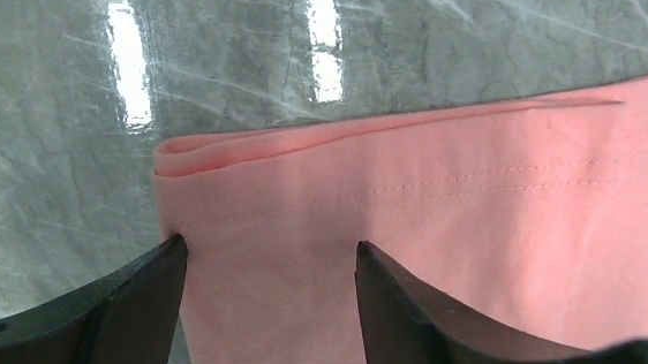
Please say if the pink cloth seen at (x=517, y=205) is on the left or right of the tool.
From what I can see, right.
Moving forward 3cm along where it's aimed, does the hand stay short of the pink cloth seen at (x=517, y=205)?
No.
